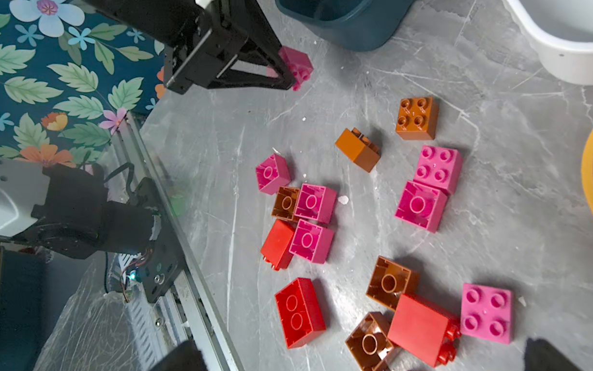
From the lens, the point at (209, 193) is about 481 mm away.
In this photo, of the point at (77, 21) and the point at (467, 339), the one closer to the camera is the point at (467, 339).
The camera is separated from the point at (433, 110) by 276 mm.
The distance from the camera to the point at (166, 120) is 637 mm.
Of the two, the point at (284, 38) and the point at (553, 259), the farther is the point at (284, 38).
The vector from the point at (284, 38) to the point at (77, 21) has a length of 388 mm.
